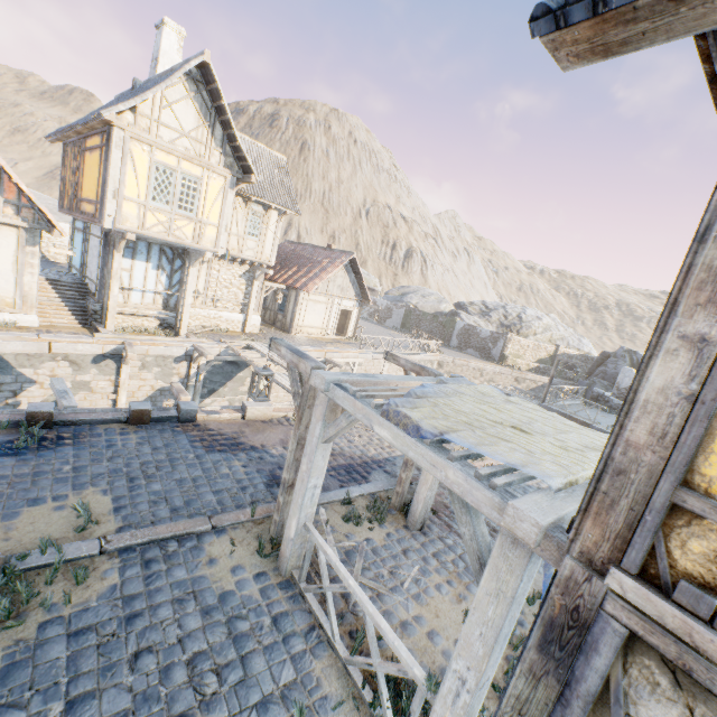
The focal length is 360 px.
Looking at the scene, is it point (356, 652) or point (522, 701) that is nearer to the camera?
point (522, 701)

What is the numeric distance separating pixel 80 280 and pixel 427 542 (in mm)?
17408

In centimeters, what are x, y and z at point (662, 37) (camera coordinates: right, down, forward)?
(157, -166, 185)

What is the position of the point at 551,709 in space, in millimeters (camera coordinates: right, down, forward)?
(1199, 2179, 2225)

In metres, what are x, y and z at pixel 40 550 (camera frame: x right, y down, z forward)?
(-3.93, 2.38, 4.44)

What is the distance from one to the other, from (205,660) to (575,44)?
6.07 metres

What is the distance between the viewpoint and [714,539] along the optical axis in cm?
174

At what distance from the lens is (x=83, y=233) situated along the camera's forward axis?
15.7 meters

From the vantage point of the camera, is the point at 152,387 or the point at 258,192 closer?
the point at 152,387

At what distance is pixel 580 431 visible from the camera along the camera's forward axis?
4.60 m

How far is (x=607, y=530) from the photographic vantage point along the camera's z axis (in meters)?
2.08

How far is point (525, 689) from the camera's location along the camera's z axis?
2.31 m

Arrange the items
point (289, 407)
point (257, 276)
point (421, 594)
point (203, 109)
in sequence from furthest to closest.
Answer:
point (257, 276)
point (203, 109)
point (289, 407)
point (421, 594)

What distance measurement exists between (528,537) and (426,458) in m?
1.03

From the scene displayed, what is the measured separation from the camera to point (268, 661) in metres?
4.00

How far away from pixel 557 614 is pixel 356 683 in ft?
9.60

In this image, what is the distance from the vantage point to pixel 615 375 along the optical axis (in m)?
32.4

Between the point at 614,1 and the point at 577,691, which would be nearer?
the point at 614,1

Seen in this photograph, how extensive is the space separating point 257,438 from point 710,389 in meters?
8.43

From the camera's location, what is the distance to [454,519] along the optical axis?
759cm

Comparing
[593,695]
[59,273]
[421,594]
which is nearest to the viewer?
[593,695]

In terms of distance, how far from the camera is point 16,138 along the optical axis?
75000 mm

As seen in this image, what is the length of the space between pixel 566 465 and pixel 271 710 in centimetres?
376
